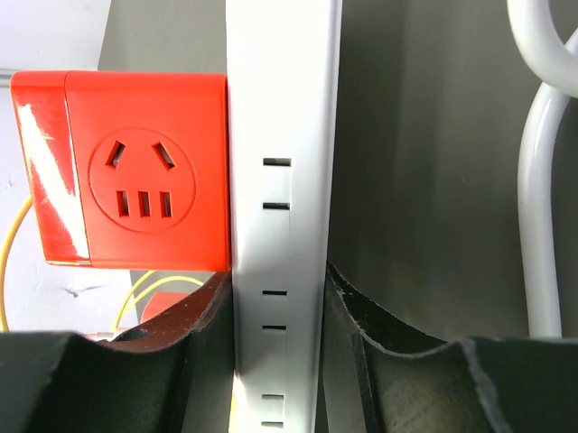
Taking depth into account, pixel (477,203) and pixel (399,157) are 0.03 meters apart.
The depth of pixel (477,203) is 0.11 meters.
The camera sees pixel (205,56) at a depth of 0.27 meters.
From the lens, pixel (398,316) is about 0.14 meters away.
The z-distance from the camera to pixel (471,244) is 0.11 meters.
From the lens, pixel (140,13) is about 0.41 meters away.
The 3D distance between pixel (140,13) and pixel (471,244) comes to 0.46 meters.
